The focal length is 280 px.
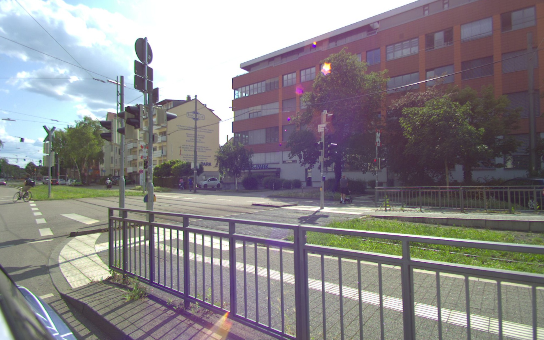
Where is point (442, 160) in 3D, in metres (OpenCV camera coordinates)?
(11.48, -0.57, 18.53)

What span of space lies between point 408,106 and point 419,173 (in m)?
5.53

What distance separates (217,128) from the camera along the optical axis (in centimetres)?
6433

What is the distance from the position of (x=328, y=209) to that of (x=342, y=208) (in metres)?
1.02

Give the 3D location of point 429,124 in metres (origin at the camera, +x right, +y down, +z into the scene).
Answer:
(10.34, -2.76, 18.03)

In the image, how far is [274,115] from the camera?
1925 inches

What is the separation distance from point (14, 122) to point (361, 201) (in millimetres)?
40070

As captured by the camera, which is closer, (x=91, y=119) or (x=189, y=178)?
(x=189, y=178)

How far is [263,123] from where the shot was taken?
1982 inches

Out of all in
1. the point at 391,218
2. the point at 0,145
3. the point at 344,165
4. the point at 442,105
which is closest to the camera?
the point at 391,218

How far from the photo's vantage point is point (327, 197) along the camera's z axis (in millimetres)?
21389

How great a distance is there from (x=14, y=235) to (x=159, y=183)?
3794 cm

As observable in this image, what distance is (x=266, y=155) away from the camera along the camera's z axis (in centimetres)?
5001

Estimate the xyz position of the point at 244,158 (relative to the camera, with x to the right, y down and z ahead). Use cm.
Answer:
(-263, -109, 3120)

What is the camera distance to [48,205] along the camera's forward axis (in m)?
17.3

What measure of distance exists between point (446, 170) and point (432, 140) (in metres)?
3.61

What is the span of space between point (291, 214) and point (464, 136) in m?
11.5

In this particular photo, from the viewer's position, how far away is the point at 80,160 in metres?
70.4

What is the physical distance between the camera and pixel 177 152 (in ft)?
188

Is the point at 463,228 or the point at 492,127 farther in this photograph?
the point at 492,127

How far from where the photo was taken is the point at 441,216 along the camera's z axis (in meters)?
9.57

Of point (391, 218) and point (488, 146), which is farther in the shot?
point (488, 146)

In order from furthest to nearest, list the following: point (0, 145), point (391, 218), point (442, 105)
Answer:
point (0, 145)
point (442, 105)
point (391, 218)
